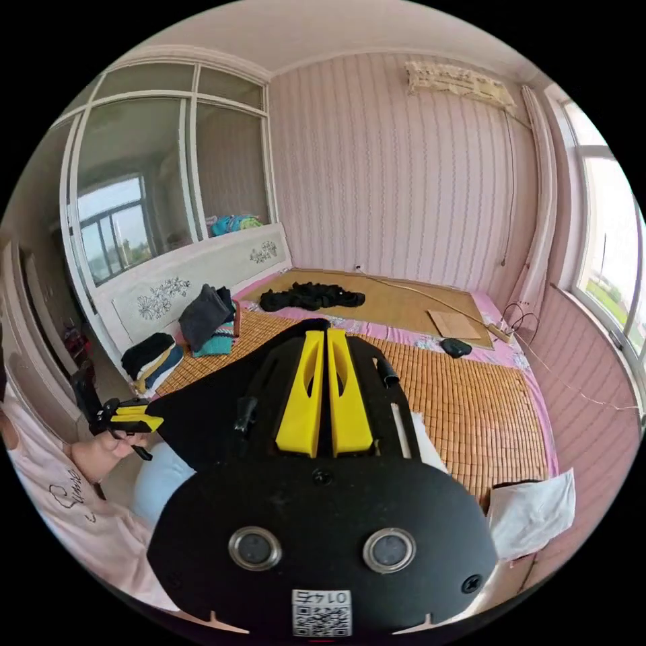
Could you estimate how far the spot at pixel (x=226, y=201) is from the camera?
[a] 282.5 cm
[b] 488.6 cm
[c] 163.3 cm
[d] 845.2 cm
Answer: c
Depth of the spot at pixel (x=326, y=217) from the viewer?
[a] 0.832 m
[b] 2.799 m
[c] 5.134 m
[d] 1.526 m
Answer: d
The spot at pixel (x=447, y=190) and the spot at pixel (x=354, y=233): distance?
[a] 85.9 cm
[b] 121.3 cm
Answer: a
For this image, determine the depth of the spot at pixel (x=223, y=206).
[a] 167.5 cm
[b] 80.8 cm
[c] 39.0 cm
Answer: a
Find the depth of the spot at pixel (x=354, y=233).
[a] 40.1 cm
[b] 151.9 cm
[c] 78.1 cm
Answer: b
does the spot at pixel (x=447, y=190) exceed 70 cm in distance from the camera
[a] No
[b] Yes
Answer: b
